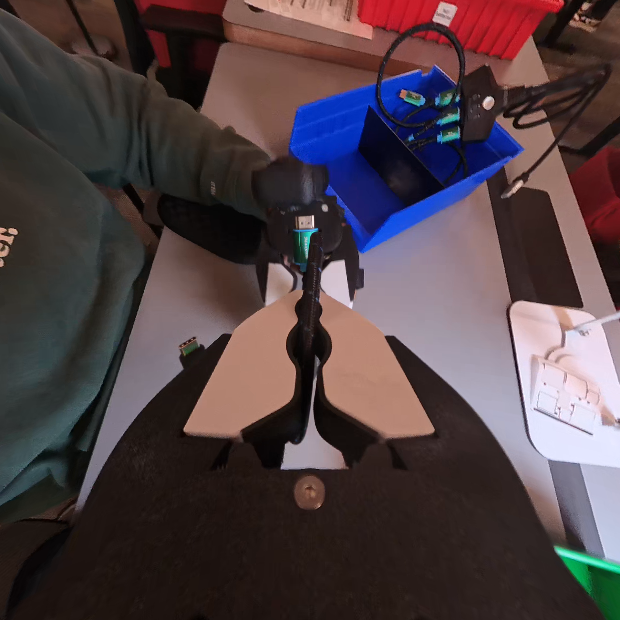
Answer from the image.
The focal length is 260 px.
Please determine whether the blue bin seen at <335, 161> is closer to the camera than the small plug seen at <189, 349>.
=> No
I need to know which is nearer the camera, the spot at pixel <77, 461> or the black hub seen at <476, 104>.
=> spot at pixel <77, 461>
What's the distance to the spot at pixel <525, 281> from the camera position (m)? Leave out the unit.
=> 0.443
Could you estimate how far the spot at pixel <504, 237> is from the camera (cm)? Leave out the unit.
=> 47.0
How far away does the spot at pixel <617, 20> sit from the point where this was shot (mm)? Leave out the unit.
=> 2628
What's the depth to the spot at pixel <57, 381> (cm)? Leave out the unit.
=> 25.6
